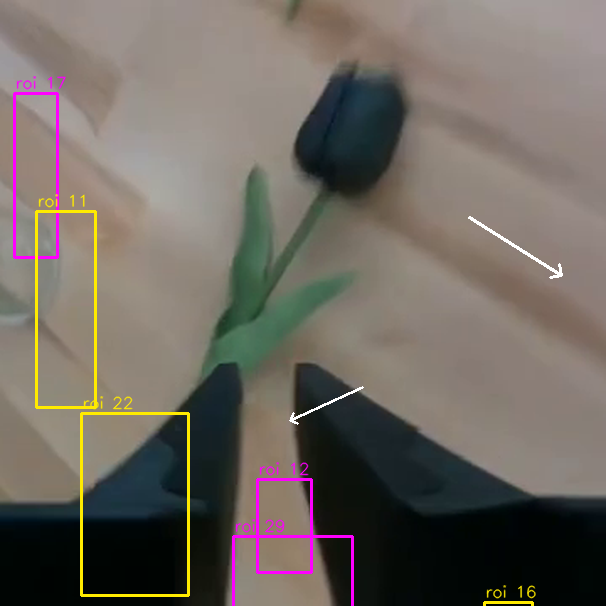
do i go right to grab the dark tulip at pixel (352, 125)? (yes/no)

Yes

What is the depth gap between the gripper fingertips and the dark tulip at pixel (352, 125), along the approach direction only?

Around 9.7 centimeters

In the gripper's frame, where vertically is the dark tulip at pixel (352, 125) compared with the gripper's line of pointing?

4.6 centimeters up

